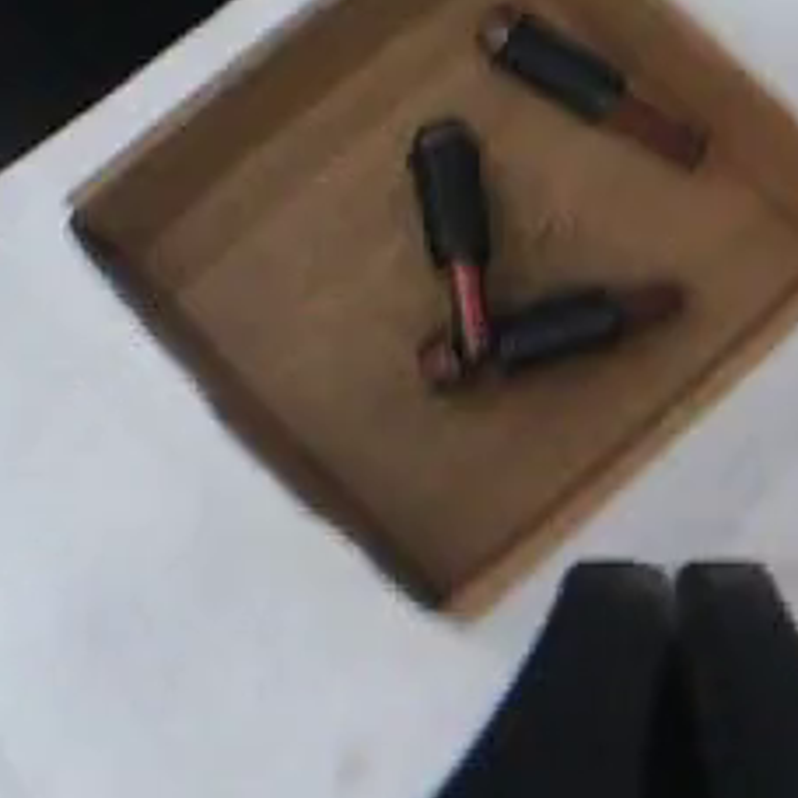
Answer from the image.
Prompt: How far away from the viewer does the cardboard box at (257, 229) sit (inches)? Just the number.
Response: 18.7

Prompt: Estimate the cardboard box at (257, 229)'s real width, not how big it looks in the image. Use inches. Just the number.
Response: 6.4

